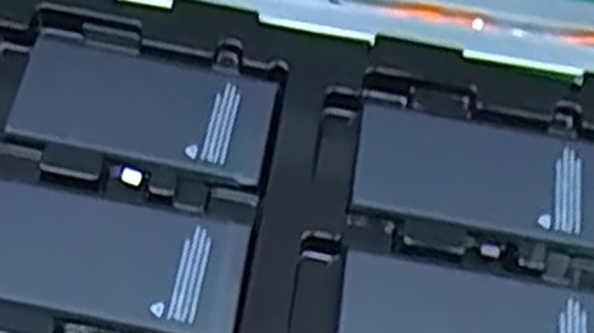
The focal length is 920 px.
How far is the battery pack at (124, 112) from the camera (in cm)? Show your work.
Edge pixels: (20, 81), (268, 136)
Real size: about 8.9 cm
Size in pixels = sqrt((268 - 20)^2 + (136 - 81)^2) = 254 px
Distance = focal length * real size / size in pixels = 920 * 8.9 / 254 = 32.2 cm
